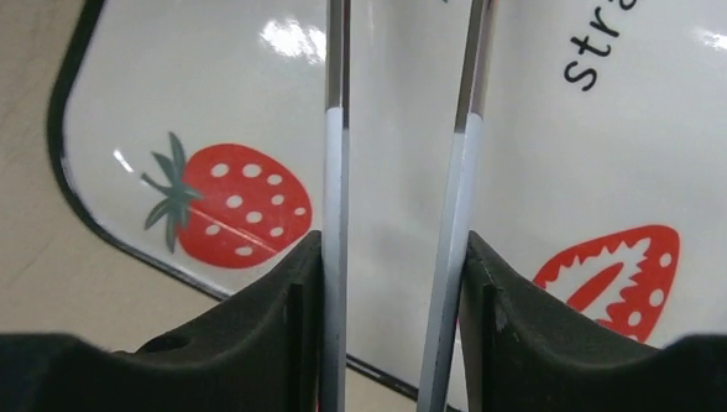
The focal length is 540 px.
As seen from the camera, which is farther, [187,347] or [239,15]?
[239,15]

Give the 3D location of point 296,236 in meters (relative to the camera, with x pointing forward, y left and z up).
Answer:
(0.202, 0.025, -0.011)

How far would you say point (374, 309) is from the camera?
0.200 metres

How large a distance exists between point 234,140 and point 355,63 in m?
0.053

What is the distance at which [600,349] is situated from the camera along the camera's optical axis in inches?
2.72

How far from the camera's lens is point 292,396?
90 millimetres

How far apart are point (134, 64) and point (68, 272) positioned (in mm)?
88

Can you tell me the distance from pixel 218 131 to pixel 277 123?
0.023 metres

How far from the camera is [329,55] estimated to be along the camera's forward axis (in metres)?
0.188

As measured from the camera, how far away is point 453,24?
0.592ft

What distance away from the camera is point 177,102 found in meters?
0.200

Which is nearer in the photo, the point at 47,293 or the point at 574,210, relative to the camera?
the point at 574,210

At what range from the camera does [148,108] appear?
0.665 ft

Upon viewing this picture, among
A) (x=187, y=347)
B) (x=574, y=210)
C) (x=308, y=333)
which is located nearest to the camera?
(x=187, y=347)

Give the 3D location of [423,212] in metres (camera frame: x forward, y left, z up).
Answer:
(0.192, -0.022, -0.002)

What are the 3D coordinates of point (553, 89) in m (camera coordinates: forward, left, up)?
(0.179, -0.065, 0.040)

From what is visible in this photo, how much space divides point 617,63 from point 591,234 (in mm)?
60

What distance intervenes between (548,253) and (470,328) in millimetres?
86

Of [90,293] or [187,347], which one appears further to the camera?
[90,293]

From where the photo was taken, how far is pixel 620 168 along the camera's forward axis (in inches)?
7.06

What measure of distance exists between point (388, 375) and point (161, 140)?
123 millimetres

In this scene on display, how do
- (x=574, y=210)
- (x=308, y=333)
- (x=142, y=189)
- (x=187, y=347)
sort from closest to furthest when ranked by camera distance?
(x=187, y=347)
(x=308, y=333)
(x=574, y=210)
(x=142, y=189)

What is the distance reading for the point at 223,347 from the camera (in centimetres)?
7.5
